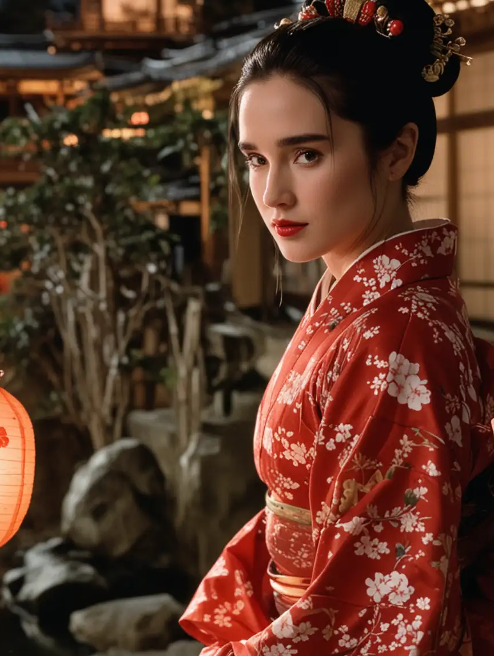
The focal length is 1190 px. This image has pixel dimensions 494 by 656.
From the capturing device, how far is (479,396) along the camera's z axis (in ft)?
7.44

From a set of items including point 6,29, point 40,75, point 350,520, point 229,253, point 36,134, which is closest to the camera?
point 350,520

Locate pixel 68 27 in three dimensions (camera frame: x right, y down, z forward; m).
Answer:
(-4.46, -7.51, 29.78)

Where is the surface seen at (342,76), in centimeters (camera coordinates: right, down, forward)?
(17, -46, 218)

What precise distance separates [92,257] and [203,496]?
2824mm

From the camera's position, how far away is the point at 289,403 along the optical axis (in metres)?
2.22

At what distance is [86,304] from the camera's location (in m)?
12.1

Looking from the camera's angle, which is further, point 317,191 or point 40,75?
point 40,75

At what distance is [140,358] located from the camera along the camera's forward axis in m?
12.1

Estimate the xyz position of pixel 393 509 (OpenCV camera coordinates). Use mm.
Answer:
(248, 308, 2029)

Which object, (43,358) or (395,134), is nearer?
(395,134)

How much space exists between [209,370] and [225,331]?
68cm

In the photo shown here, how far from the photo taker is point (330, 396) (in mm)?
2099

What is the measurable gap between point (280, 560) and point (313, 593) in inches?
12.2

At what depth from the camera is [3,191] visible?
1231 cm

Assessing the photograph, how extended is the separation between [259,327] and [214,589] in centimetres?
1128

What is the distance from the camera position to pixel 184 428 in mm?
11185

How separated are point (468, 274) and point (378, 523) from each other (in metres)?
10.4

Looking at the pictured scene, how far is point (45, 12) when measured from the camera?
1474 inches

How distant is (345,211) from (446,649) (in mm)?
813

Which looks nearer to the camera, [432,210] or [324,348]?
[324,348]

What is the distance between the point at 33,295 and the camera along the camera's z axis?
13.2m

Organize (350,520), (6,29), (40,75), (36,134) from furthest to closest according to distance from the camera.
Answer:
(6,29), (40,75), (36,134), (350,520)
